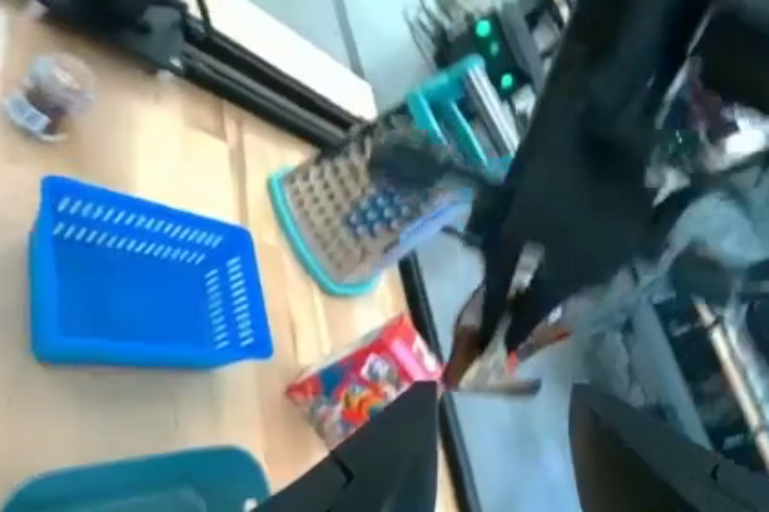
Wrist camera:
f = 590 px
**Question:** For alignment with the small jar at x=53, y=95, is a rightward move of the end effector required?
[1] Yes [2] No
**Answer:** 2

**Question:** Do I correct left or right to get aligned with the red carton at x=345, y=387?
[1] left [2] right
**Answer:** 1

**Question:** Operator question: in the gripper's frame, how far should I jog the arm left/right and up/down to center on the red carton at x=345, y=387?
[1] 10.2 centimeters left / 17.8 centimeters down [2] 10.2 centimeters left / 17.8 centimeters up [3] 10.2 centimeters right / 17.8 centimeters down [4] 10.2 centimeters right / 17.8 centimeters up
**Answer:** 1

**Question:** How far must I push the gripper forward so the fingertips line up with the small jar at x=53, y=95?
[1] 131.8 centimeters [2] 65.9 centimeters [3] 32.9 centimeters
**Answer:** 3

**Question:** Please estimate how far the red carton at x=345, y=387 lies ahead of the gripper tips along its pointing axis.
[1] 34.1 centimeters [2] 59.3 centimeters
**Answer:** 1

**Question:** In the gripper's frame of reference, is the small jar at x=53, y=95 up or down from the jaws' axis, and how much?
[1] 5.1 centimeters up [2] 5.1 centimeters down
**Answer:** 1

